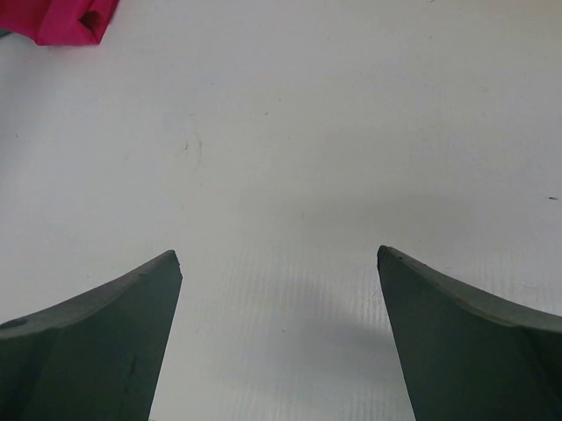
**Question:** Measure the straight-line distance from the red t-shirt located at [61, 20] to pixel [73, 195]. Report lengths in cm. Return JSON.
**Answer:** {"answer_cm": 25.3}

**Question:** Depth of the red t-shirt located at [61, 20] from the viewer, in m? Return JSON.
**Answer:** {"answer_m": 0.444}

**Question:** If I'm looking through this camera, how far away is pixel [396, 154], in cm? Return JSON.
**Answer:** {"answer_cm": 24.0}

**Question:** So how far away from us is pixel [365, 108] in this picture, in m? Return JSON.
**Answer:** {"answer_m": 0.259}

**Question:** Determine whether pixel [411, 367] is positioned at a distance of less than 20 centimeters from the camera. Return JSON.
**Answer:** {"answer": true}

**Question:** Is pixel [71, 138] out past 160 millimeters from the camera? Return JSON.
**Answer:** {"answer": true}

